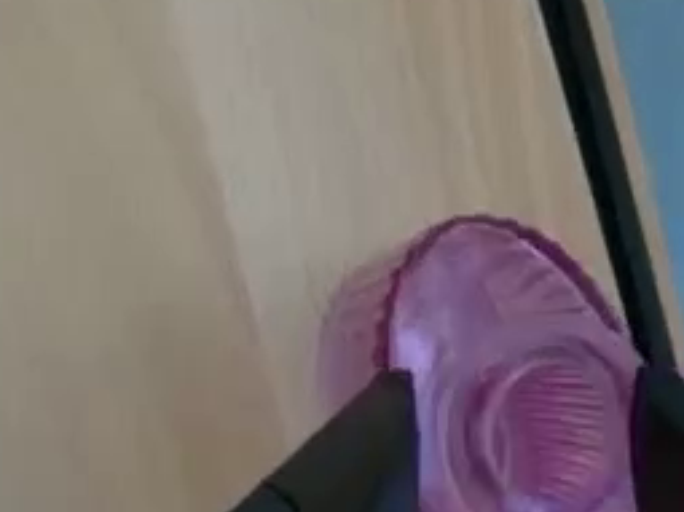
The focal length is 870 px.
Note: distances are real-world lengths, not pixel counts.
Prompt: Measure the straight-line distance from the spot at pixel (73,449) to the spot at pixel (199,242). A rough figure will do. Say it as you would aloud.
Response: five centimetres

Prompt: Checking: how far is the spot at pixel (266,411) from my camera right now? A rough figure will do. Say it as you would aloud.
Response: nineteen centimetres

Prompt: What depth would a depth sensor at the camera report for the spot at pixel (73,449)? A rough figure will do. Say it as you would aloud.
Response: nineteen centimetres

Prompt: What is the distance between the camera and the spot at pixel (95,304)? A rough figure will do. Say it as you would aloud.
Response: nineteen centimetres

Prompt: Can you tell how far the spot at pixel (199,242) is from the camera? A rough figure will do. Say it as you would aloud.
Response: twenty centimetres

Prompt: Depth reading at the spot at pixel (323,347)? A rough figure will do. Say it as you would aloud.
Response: twenty centimetres

